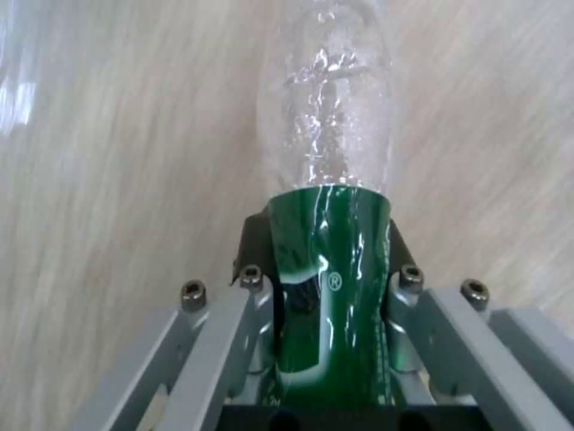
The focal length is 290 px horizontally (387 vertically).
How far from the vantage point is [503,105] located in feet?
0.75

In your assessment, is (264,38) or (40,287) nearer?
(40,287)

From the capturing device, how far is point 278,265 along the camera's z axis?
0.323 feet

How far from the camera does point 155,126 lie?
7.75 inches

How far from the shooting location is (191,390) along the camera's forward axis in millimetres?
57

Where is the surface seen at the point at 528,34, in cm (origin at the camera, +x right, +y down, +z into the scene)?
(19.5, -11.1, 23.7)

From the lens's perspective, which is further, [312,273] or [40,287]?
[40,287]

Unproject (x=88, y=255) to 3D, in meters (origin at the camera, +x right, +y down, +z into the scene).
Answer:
(-0.122, 0.018, 0.177)

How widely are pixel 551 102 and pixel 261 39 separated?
0.769ft

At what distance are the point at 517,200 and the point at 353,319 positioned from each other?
0.20 m

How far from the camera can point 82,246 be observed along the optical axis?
179mm

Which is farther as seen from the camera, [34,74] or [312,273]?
[34,74]

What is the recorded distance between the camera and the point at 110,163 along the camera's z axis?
19.2 cm

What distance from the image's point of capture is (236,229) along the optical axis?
0.20 meters

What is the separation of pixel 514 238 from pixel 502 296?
35mm

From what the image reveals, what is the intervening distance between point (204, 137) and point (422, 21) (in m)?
0.19

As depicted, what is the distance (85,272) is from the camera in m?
0.17
